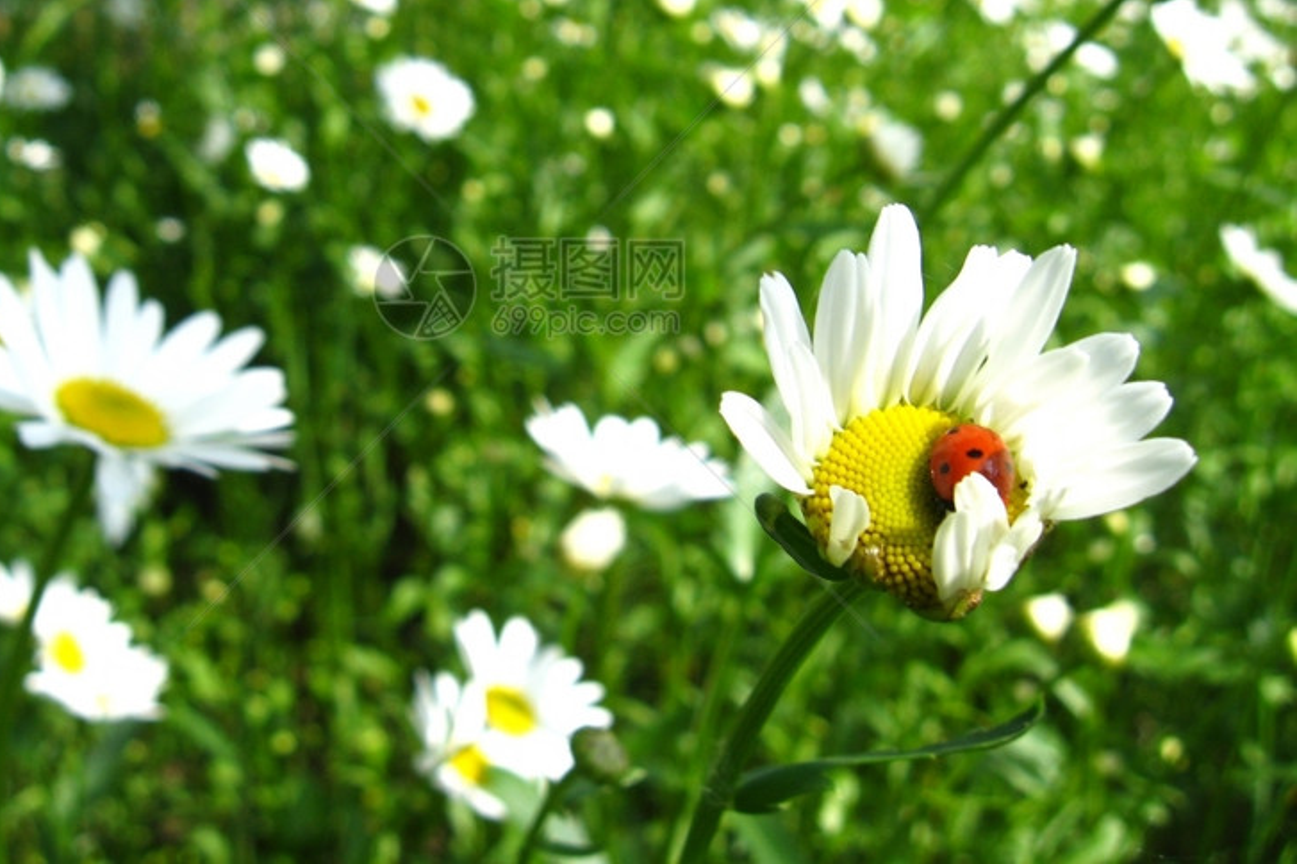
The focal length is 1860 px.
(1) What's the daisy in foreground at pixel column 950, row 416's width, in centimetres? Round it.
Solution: About 4 cm.
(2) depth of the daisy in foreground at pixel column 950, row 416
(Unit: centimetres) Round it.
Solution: About 14 cm.
